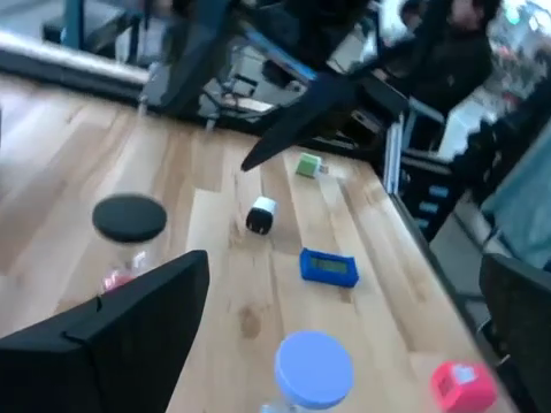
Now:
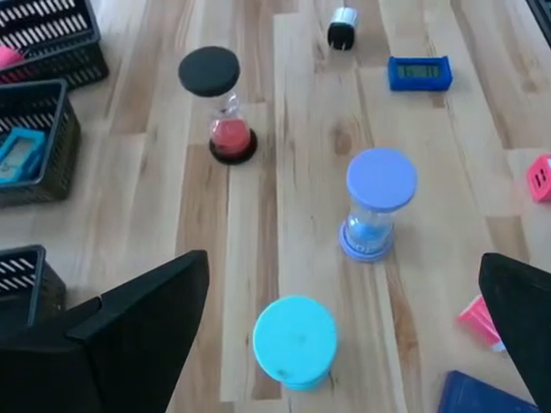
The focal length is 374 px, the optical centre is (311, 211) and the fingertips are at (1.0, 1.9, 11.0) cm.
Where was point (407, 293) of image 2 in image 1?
out of view
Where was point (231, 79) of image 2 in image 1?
[154, 229]
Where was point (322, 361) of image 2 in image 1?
out of view
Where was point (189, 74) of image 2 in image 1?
[106, 214]
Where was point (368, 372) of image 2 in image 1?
out of view
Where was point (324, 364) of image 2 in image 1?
out of view
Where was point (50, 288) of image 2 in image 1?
out of view
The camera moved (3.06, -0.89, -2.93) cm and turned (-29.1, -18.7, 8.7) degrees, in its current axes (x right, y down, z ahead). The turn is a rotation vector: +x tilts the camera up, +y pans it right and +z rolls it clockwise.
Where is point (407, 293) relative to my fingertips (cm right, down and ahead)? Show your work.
Same point in image 1: out of view, so can't triangulate
Estimated depth ≈ 30.1 cm
Right of the camera = (x − centre x) × depth ÷ focal length = (407 − 311) × 30.1 ÷ 374 = 7.7 cm
Down from the camera = (y − centre y) × depth ÷ focal length = (293 − 211) × 30.1 ÷ 374 = 6.6 cm
Offset = (right, down, depth) − fingertips = (7.7, 6.6, 30.1) − (1.0, 1.9, 11.0) = (6.7, 4.7, 19.1) cm
Between the fingers? no
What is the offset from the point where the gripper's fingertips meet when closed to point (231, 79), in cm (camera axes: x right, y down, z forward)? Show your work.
Same point in image 1: (154, 229)
Lens distortion: small
Corrected for the turn = (154, 229) rotated by (29.1, 18.7, -8.7) degrees = (268, 48)
Parallax in x = 268 − 231 = 37 px
Pixels from centre = 268 − 311 = -43 px
Depth = (focal length × move right − pixels from centre × move ahead) ÷ parallax = (374 × 3.06 − (-43) × (-2.93)) ÷ 37 = (1144.44 − 125.99) ÷ 37 = 1018.45 ÷ 37 = 27.5 cm
Right of the camera = (x − centre x) × depth ÷ focal length = (231 − 311) × 27.5 ÷ 374 = -5.9 cm
Down from the camera = (y − centre y) × depth ÷ focal length = (79 − 211) × 27.5 ÷ 374 = -9.7 cm
Offset = (right, down, depth) − fingertips = (-5.9, -9.7, 27.5) − (1.0, 1.9, 11.0) = (-6.9, -11.6, 16.5) cm
Between the fingers? no
